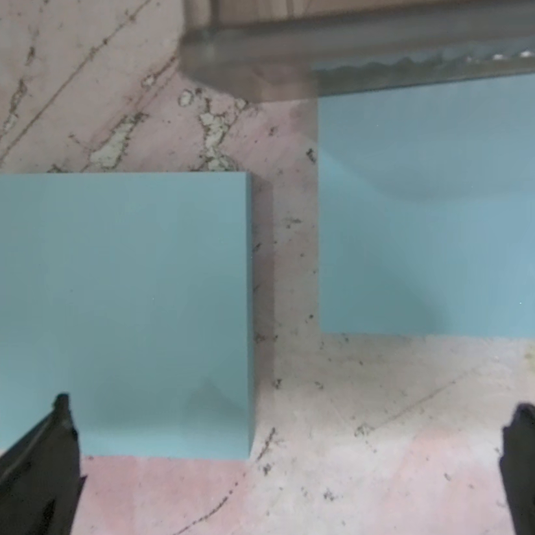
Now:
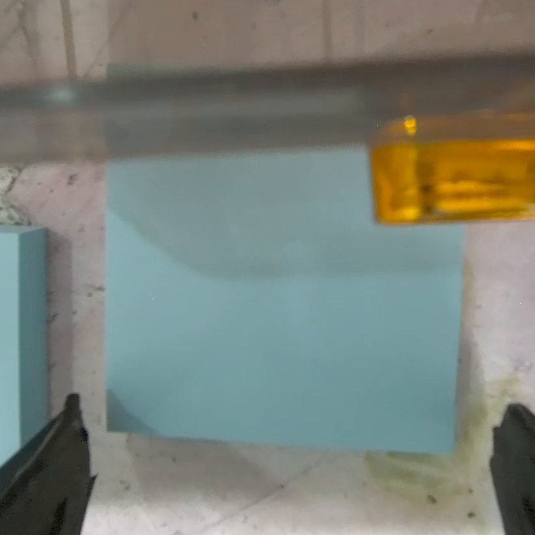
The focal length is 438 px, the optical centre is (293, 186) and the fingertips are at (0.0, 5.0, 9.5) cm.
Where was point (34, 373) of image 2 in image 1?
[249, 292]
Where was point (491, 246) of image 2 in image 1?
out of view
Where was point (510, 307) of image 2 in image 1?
out of view
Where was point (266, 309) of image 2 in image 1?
[452, 225]
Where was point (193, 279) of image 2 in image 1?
[390, 204]
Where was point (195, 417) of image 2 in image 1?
[392, 317]
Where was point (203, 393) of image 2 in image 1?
[399, 297]
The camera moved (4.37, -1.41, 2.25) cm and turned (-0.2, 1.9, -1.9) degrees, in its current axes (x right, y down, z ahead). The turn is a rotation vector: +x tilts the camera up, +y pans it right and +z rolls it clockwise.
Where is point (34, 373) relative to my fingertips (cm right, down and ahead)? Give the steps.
Same point in image 1: (249, 292)
Lens distortion: small
Without the rotation = (249, 292) rotated by (0.2, -1.9, 1.9) degrees = (231, 289)
Disparity in x = 231 - 34 = 197 px
Pixels from centre = 231 - 293 = -62 px
Depth = (focal length * move right - pixels from centre * move ahead) / disparity = (438 * 4.37 - (-62) * 2.25) / 197 = (1914.06 - (-139.5)) / 197 = 2053.56 / 197 = 10.4 cm
Right of the camera ≈ -6.2 cm
Down from the camera ≈ 4.2 cm
Offset = (right, down, depth) - fingertips = (-6.2, 4.2, 10.4) - (0.0, 5.0, 9.5) = (-6.2, -0.8, 0.9) cm
Would closing now pinch that exact spot? no
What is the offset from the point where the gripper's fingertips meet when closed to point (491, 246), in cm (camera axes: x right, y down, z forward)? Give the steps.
Same point in image 1: out of view, so can't triangulate
Estimated depth ≈ 10.2 cm
Right of the camera = (x - centre x) * depth / focal length = (491 - 293) * 10.2 / 438 = 4.6 cm
Down from the camera = (y - centre y) * depth / focal length = (246 - 186) * 10.2 / 438 = 1.4 cm
Offset = (right, down, depth) - fingertips = (4.6, 1.4, 10.2) - (0.0, 5.0, 9.5) = (4.6, -3.6, 0.7) cm
Would closing now pinch that exact spot? no
